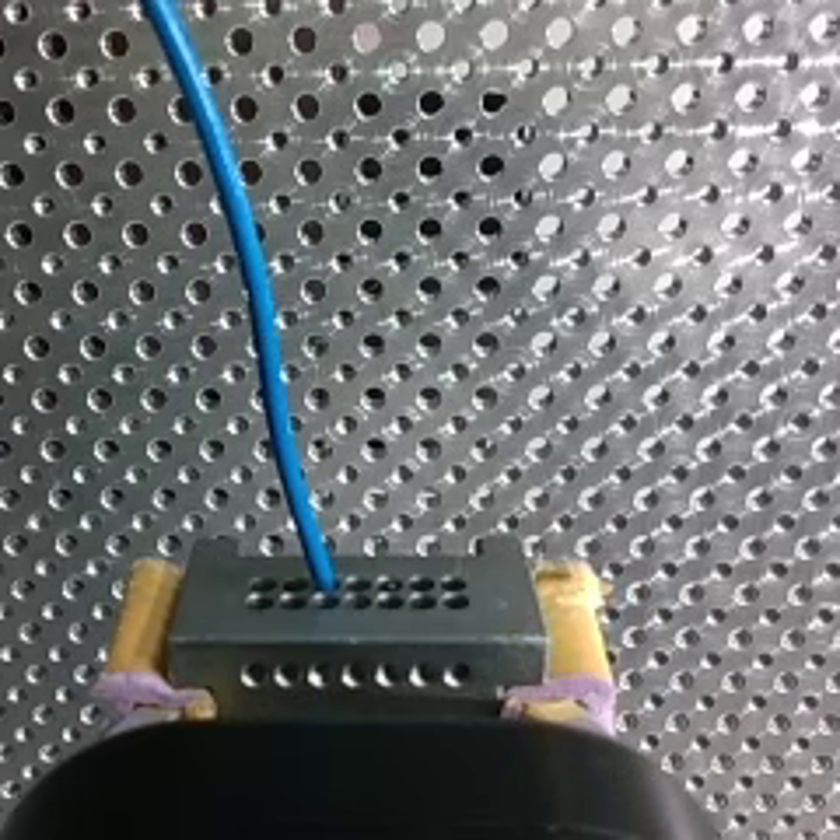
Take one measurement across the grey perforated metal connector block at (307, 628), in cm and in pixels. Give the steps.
Physical span: about 3.9 cm
Edge pixels: (173, 628), (544, 628)
Span in pixels = 544 - 173 = 371 px
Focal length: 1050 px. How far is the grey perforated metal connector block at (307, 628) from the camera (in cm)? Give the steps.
Distance from the camera = focal length * physical span / span in pixels = 1050 * 3.9 / 371 = 11.0 cm
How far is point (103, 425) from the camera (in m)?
0.387
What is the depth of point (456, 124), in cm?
34.0
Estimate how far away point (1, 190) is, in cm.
35.6
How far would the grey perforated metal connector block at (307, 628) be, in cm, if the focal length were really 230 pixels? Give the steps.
Distance from the camera = focal length * physical span / span in pixels = 230 * 3.9 / 371 = 2.4 cm
